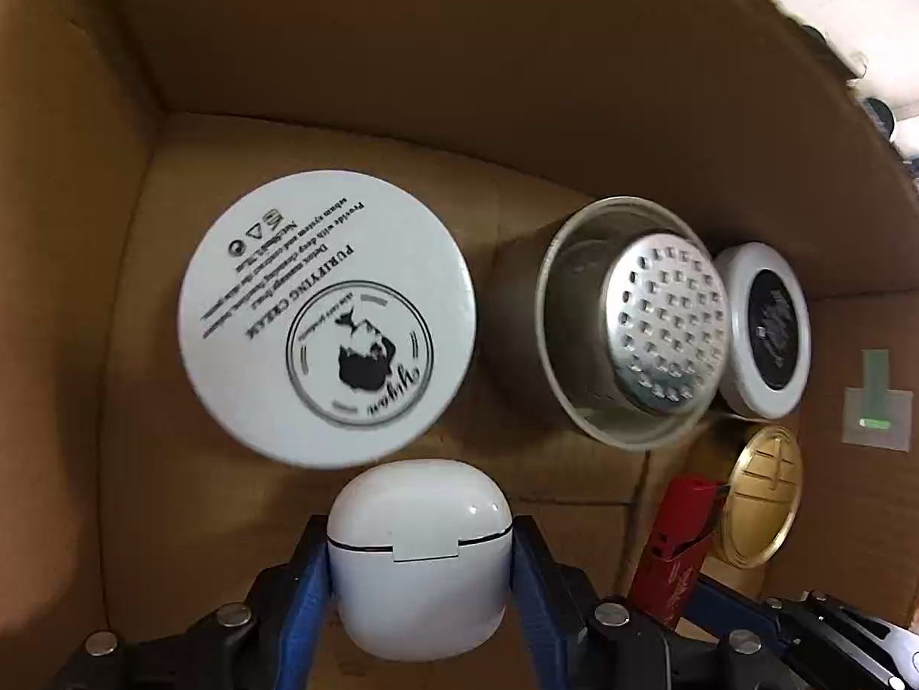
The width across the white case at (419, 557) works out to 4.0 cm.
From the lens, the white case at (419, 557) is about 9.3 cm away.
